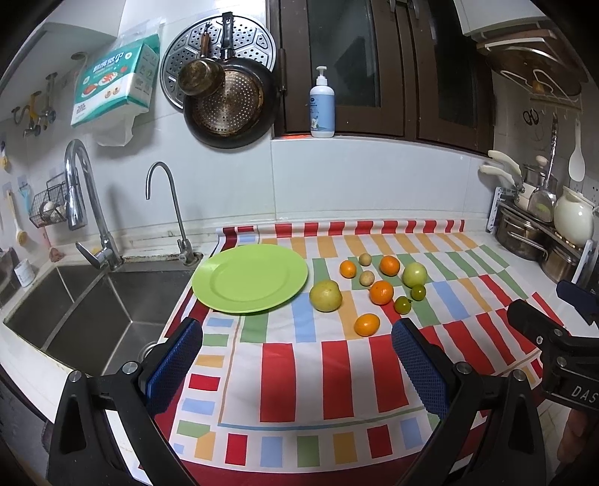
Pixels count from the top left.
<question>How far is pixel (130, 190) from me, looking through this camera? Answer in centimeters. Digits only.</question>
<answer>52.5</answer>
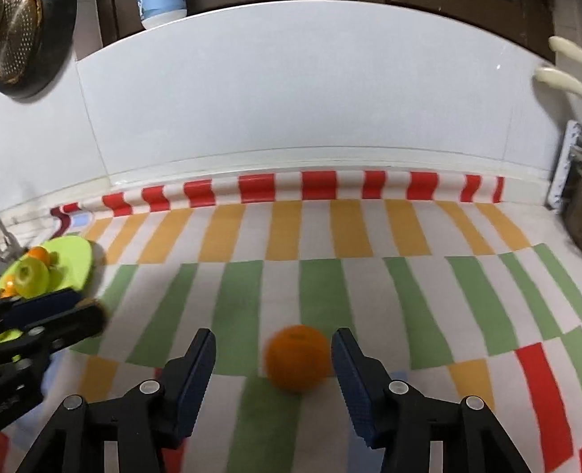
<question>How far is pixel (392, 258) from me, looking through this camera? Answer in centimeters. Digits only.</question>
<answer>24.9</answer>
